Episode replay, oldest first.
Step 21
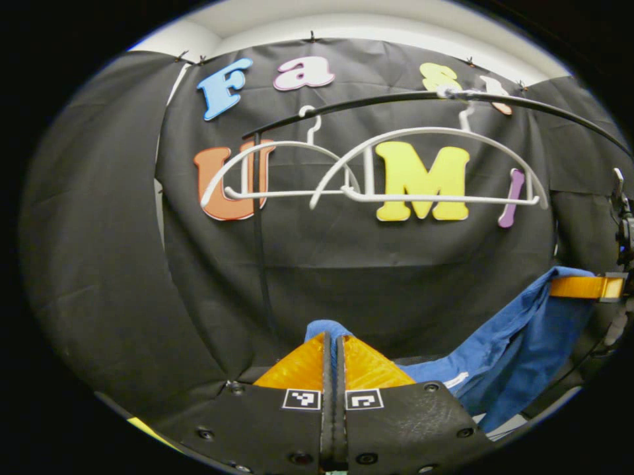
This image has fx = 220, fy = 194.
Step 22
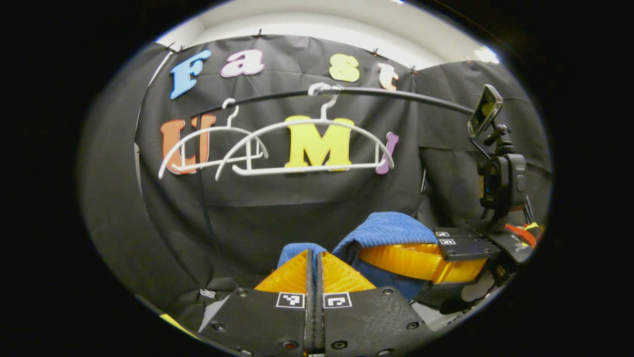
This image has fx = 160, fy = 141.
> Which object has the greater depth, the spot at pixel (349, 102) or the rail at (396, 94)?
spot at pixel (349, 102)
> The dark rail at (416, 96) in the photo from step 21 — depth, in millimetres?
204
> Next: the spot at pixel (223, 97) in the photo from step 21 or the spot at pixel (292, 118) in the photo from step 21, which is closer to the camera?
spot at pixel (292, 118) in the photo from step 21
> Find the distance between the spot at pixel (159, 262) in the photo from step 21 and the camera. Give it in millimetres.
607
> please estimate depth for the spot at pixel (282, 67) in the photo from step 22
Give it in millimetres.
573
